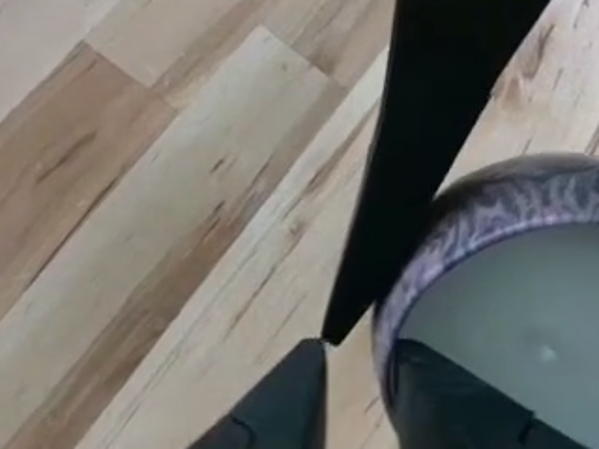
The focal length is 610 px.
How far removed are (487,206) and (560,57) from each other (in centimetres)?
20.2

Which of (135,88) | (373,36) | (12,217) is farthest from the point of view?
(373,36)

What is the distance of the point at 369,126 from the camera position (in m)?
0.24

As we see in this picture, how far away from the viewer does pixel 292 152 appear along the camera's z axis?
0.23m

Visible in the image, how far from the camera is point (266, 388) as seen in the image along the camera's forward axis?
0.08 m

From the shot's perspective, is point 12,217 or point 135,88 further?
point 135,88

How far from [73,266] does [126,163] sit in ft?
0.13

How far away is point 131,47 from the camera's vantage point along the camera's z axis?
0.23 m

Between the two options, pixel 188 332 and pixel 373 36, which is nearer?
pixel 188 332

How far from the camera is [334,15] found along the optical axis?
250 mm

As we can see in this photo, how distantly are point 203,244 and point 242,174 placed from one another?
3.0 centimetres

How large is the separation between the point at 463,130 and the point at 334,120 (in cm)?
14.8

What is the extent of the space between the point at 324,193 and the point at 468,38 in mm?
146

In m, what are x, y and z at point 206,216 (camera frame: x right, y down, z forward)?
(-0.033, -0.003, 0.218)

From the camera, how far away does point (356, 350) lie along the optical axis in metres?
0.22

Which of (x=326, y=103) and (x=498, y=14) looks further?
(x=326, y=103)

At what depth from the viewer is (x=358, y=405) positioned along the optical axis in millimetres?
212

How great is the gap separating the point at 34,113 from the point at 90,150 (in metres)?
0.02

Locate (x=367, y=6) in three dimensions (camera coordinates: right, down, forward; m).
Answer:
(0.028, -0.088, 0.254)

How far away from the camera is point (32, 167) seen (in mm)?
210

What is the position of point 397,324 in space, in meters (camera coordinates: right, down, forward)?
(0.016, 0.017, 0.101)

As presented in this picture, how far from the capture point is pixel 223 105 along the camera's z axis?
230 mm

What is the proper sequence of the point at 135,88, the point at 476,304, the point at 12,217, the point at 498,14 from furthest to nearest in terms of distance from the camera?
the point at 135,88 > the point at 12,217 > the point at 476,304 > the point at 498,14
